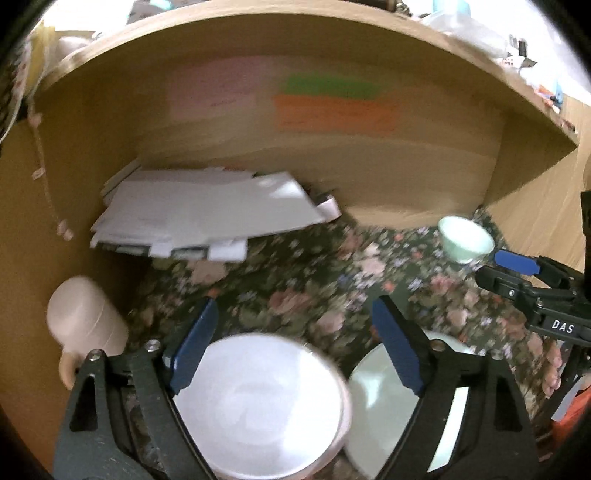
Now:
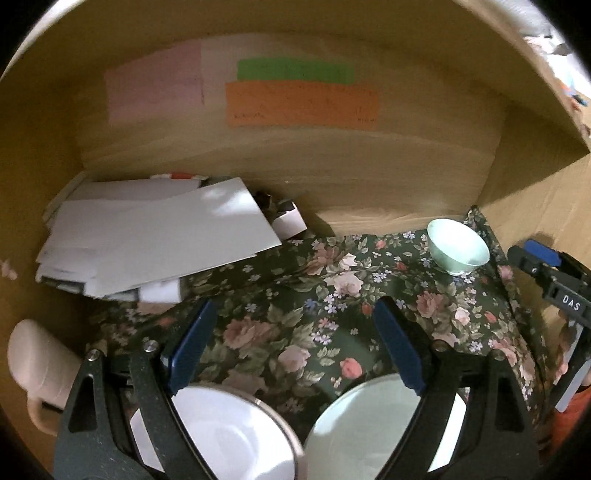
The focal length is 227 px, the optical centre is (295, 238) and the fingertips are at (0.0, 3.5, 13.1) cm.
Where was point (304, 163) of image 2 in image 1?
[337, 163]
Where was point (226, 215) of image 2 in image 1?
[279, 198]
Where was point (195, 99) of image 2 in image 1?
[247, 105]
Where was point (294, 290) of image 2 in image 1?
[328, 269]
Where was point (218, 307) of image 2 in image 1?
[261, 282]
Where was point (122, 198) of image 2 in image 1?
[179, 182]
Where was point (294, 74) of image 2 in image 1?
[331, 91]
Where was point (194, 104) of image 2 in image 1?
[246, 109]
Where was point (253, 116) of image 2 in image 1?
[297, 123]
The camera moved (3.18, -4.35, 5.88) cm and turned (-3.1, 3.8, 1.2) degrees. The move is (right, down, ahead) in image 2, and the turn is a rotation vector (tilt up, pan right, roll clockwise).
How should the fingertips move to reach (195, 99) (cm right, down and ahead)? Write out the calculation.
In image 1: (247, 105)
Lens distortion: too large to triangulate
Depth ≈ 22.5 cm
Right of the camera ≈ -12.6 cm
Down from the camera ≈ -17.4 cm
From the fingertips = (right, down, depth) − fingertips = (-12.6, -17.4, 22.5) − (0.0, 3.5, 13.1) = (-12.6, -20.9, 9.4) cm
Between the fingers? no
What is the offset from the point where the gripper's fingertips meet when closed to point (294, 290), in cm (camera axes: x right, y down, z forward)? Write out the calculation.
In image 1: (328, 269)
Lens distortion: small
Corrected for the turn = (328, 269) rotated by (3.1, -3.8, -1.2) degrees = (313, 256)
Shift in y = 256 − 290 = -34 px
Pixels from centre = 256 − 238 = 18 px
Depth = (focal length × move down − pixels from centre × move ahead) / shift = (227 × (-4.35) − 18 × 5.88) / (-34) = (-987.45 − 105.84) / (-34) = -1093.29 / (-34) = 32.2 cm
Right of the camera ≈ -0.2 cm
Down from the camera ≈ 7.5 cm
From the fingertips = (right, down, depth) − fingertips = (-0.2, 7.5, 32.2) − (0.0, 3.5, 13.1) = (-0.2, 4.0, 19.1) cm
Between the fingers? no
